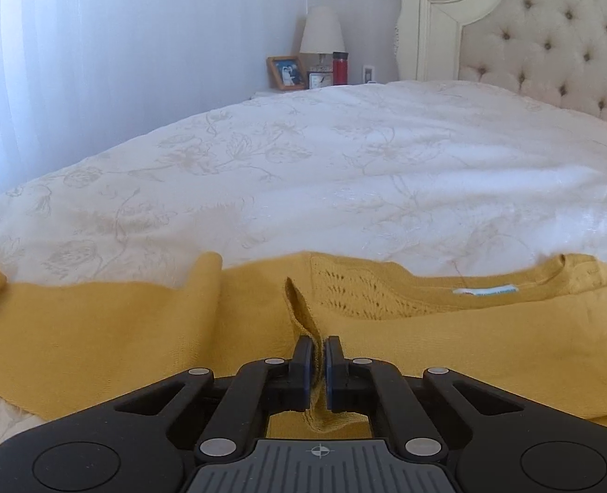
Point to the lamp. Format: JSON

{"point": [320, 38]}

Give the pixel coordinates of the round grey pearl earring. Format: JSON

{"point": null}

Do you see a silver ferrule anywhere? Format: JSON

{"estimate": false}

